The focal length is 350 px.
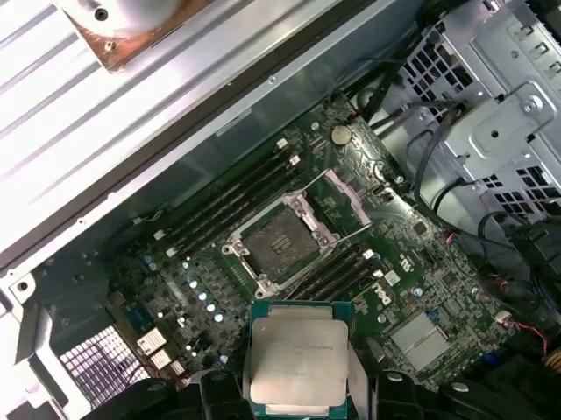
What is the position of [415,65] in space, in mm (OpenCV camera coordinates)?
(131, -143, 332)

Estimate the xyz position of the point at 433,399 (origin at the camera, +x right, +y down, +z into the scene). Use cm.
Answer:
(4.8, 5.7, 10.6)

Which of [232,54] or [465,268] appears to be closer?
[465,268]

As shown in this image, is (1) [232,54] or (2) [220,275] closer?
(2) [220,275]

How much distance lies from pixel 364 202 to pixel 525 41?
0.601 feet

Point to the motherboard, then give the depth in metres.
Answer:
[412, 290], 0.346 metres

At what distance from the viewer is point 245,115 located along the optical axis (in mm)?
248

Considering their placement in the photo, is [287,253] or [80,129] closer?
[287,253]

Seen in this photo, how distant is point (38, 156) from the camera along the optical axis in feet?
1.210

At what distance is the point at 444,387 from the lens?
0.346 ft

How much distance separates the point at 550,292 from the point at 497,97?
174mm

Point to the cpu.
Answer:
(297, 360)

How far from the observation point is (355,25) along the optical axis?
0.201 m

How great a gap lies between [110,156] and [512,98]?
1.237ft

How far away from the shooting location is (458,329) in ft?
1.138

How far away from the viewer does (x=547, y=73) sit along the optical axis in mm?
270

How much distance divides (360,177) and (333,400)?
0.239 m

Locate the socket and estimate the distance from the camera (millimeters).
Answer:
(279, 241), 345 millimeters

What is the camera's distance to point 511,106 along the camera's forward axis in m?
0.270

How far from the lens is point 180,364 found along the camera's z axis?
329 mm
